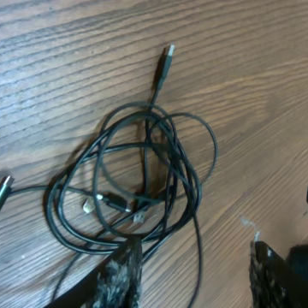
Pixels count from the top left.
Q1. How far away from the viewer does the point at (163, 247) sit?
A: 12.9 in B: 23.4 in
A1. A

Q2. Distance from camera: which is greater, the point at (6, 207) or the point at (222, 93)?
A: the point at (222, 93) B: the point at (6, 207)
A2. A

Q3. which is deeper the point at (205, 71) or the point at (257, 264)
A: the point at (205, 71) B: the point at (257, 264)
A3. A

